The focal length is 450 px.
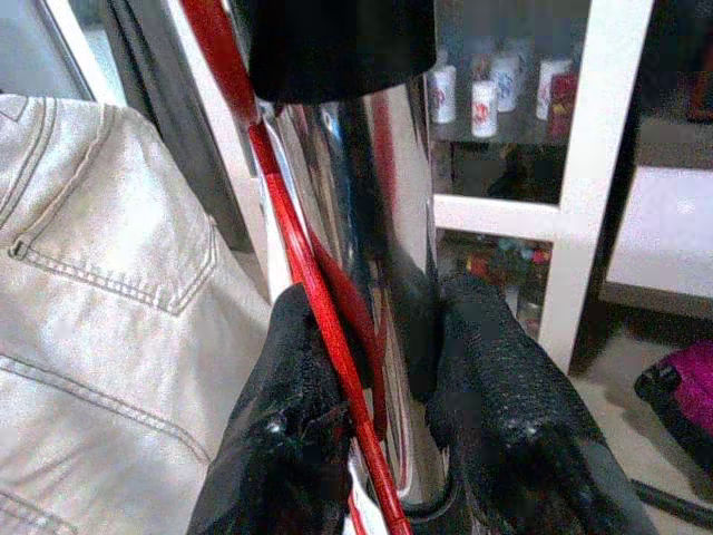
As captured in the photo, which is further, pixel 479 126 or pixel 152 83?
pixel 152 83

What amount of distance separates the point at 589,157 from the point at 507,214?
0.151 metres

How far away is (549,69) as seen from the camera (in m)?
0.665

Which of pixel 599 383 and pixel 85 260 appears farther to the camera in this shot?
pixel 599 383

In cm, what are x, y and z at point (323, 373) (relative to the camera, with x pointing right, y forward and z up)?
(-0.5, 6.5, -1.6)

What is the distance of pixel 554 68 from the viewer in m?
0.660

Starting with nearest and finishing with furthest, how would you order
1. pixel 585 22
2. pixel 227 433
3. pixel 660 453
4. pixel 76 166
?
1. pixel 227 433
2. pixel 76 166
3. pixel 585 22
4. pixel 660 453

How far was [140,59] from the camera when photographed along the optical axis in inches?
42.32

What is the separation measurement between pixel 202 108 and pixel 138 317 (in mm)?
974

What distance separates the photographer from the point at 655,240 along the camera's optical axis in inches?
25.24

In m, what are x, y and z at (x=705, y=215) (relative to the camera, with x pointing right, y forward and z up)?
(0.460, 0.591, 0.062)

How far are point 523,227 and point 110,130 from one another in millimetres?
602

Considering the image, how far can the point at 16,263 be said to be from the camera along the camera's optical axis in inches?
10.18

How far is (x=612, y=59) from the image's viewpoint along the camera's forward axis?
1.723 feet

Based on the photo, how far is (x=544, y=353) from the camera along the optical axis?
0.066 metres

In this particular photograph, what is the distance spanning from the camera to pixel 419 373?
8.0 cm

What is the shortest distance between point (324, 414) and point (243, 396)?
0.012 metres

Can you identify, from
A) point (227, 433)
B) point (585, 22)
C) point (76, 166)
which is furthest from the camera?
point (585, 22)

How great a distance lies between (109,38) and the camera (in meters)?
1.084

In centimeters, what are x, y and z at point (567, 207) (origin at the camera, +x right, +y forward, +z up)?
(31.1, 66.5, 8.1)

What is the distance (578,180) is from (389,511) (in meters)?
0.652

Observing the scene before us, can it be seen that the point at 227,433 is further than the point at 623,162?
No

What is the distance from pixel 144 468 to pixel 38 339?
0.107 m
